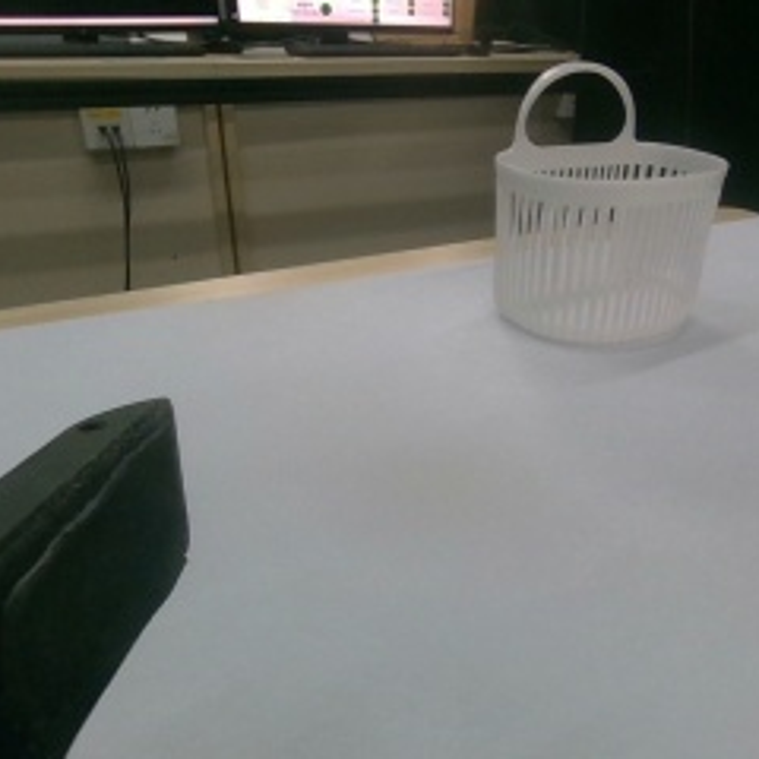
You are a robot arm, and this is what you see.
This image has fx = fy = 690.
Input: After a pan to centre the white basket @ 605,207 that stops halfway, on which side of centre does the white basket @ 605,207 remain, right or left?
Output: Right.
Input: Turning the picture 90 degrees clockwise into portrait, which half would hold the loop handle, the bottom or top?
Output: Bottom.
